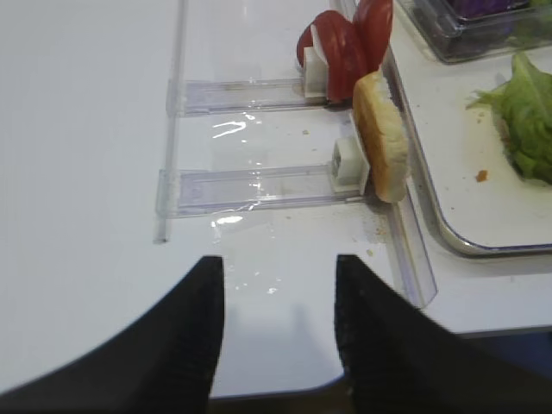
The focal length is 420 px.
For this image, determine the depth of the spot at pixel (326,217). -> Around 0.313 m.
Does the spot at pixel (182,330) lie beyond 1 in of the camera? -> Yep.
